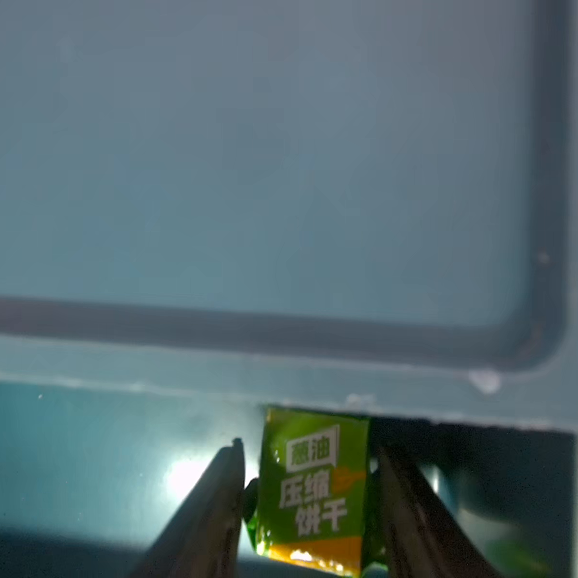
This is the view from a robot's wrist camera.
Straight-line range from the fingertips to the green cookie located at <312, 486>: 10 millimetres.
